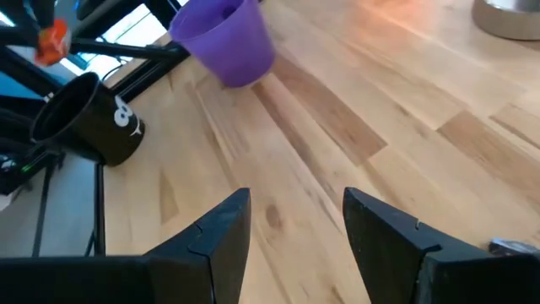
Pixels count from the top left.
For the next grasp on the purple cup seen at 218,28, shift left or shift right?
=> Going by the photo, left.
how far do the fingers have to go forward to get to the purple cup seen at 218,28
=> About 30.9 cm along the axis.
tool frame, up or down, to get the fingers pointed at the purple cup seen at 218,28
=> Move the gripper up.
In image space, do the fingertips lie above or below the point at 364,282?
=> In the frame, the fingertips are above the point at 364,282.
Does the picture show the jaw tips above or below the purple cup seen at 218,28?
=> The jaw tips appear below the purple cup seen at 218,28 in the picture.
